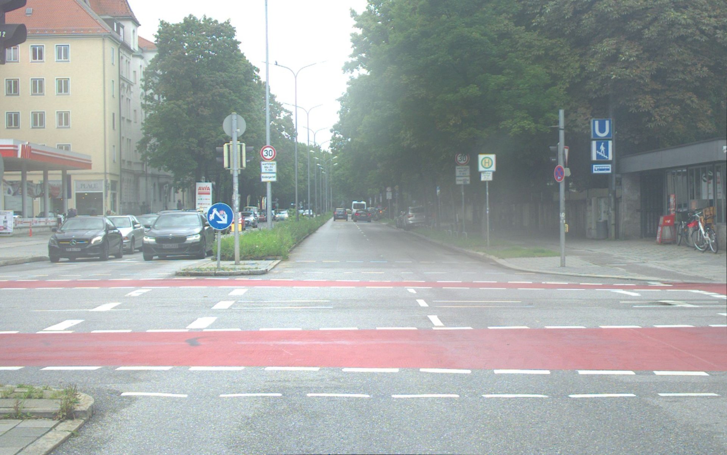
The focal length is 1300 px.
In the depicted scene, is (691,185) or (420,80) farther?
(420,80)

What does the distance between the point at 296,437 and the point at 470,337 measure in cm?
676

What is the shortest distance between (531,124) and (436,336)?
31459mm

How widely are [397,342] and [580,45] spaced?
35.9 metres

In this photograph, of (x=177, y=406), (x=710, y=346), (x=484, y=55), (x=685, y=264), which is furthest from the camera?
(x=484, y=55)

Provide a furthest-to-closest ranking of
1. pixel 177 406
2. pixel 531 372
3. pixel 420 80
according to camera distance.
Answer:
pixel 420 80, pixel 531 372, pixel 177 406

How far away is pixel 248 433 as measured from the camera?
8696 mm

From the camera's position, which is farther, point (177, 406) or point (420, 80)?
point (420, 80)

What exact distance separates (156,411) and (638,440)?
3440mm

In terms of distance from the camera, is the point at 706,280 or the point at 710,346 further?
the point at 706,280

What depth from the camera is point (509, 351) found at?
13.7 meters

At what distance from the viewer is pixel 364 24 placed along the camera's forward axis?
72324 millimetres

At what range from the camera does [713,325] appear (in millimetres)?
16410

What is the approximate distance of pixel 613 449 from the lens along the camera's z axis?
8.26 metres

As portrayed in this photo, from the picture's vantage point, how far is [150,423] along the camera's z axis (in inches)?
359

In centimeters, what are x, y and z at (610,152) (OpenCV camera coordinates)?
(901, -251, 4697)

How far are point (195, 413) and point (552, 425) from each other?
262 centimetres

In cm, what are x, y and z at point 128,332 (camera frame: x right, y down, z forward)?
(-286, 134, 1593)

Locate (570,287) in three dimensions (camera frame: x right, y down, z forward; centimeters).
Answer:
(396, 121, 2454)

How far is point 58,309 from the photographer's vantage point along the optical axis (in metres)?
19.5

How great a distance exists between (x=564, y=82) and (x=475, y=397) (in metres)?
40.5

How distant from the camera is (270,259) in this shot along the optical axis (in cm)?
3534

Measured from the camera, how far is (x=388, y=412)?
9.66 meters
